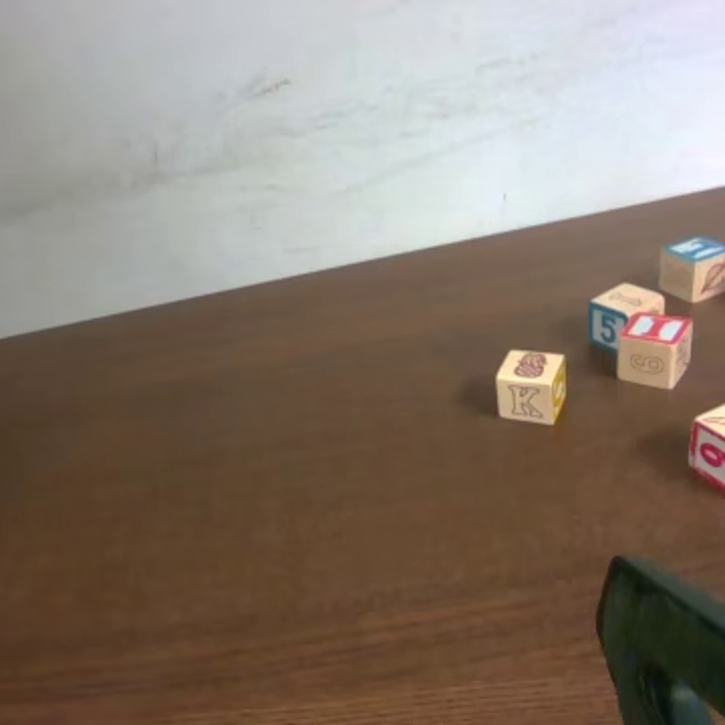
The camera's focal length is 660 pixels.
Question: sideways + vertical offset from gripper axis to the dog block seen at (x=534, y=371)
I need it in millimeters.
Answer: 138 mm to the right, 89 mm down

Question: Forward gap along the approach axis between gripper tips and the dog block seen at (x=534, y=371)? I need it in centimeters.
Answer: 25.0 cm

